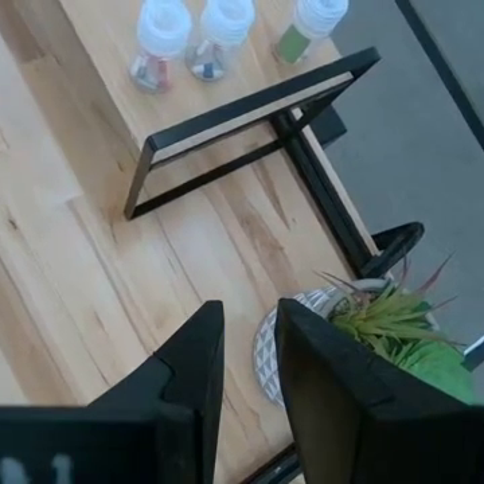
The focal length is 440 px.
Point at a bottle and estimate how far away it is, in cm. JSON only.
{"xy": [226, 34], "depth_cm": 28.2}
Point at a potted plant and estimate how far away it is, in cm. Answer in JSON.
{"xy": [379, 311], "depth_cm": 32.0}
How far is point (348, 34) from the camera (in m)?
1.555
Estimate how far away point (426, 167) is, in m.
1.533
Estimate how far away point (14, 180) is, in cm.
42.1
